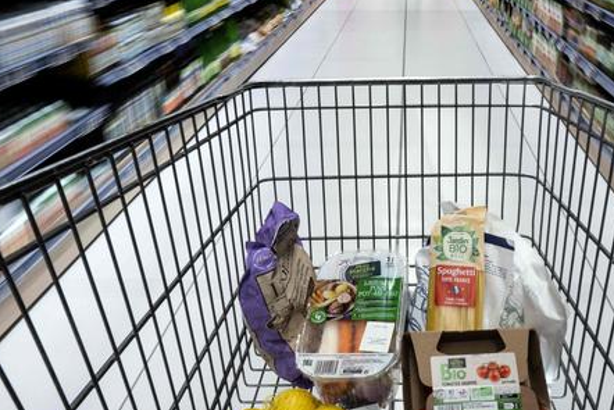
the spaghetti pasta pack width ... 7.9 cm
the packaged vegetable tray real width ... 14.2 cm
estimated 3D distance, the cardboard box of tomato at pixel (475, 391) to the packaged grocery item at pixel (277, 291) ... 30.2 cm
